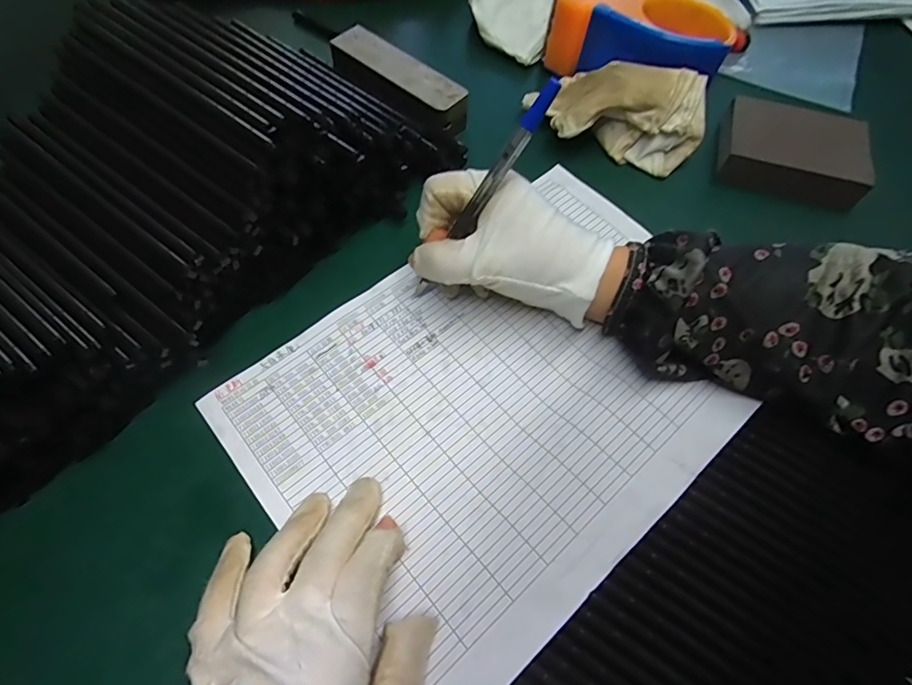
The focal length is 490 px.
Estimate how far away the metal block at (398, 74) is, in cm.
38.0
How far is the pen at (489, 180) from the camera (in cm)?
26.7
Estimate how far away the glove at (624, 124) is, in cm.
35.9
